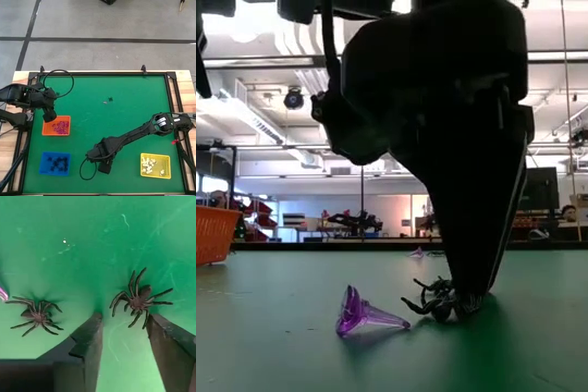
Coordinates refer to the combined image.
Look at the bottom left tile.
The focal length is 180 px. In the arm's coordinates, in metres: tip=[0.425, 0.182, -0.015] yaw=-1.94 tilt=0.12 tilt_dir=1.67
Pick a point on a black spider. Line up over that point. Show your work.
Black spider: at (138, 299)
Going straight down, the gripper lands at: (131, 324)
Gap right in the picture ≈ 0.004 m
Gap up in the picture ≈ 0.019 m
Picture right, in the arm's axes = (cos(yaw), sin(yaw)) = (cos(-1.94), sin(-1.94)) = (-0.361, -0.933)
Picture up, in the arm's axes = (-sin(yaw), cos(yaw)) = (0.933, -0.361)
Move = gap right × picture right + gap up × picture up = 0.004 × (-0.361, -0.933) + 0.019 × (0.933, -0.361) = (0.016, -0.011) m
New position = tip + move = (0.425, 0.182) + (0.016, -0.011) = (0.441, 0.171) m
Distance to move = √(0.016² + (-0.011)²) = 0.019 m
Lined up before the move (within 0.02 m)? 0.019 < 0.02, so yes
